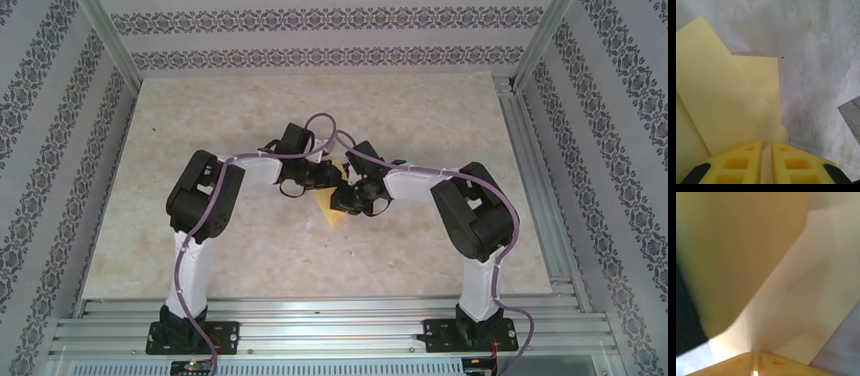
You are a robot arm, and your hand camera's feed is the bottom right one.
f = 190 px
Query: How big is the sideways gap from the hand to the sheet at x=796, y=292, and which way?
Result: right 0.014 m
